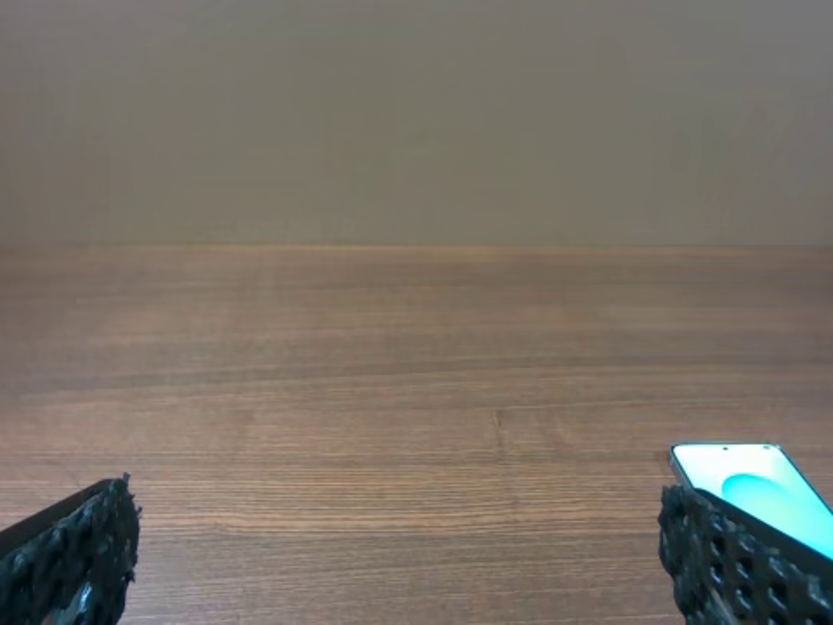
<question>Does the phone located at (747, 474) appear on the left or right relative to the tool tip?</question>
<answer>Right.</answer>
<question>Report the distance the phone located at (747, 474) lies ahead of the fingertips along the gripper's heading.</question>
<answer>18.1 cm.</answer>
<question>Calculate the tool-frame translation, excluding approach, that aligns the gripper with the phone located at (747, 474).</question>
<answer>19.7 cm right, 15.5 cm down.</answer>
